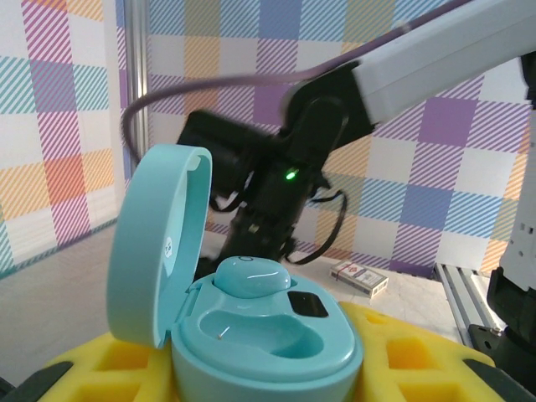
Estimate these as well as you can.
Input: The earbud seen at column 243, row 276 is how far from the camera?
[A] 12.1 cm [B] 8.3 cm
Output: B
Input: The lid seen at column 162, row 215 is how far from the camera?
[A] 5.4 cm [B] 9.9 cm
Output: A
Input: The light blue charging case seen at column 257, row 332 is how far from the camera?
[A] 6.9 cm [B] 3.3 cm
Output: A
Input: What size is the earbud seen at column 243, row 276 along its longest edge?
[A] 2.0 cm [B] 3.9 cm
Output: A
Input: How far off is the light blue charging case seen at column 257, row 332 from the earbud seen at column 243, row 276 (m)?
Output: 0.017 m
